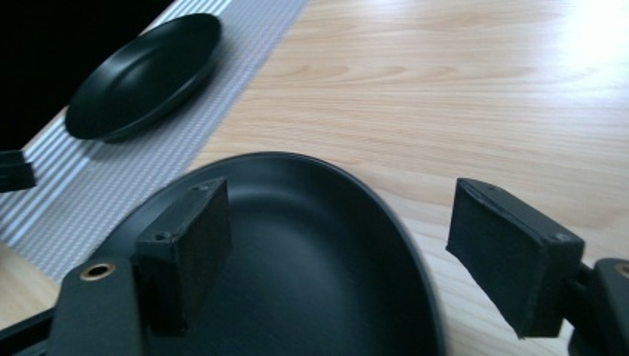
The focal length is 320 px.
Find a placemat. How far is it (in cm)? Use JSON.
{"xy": [147, 162], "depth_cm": 30.4}
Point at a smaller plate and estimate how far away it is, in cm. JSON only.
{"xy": [144, 73], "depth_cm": 40.9}
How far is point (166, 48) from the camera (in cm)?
42.1
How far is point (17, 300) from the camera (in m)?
0.26
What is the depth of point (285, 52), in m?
0.33
